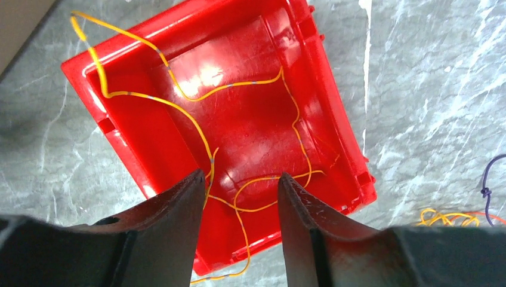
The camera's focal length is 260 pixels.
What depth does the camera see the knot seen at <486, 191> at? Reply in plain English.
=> 24.1 cm from the camera.
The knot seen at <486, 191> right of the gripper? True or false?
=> True.
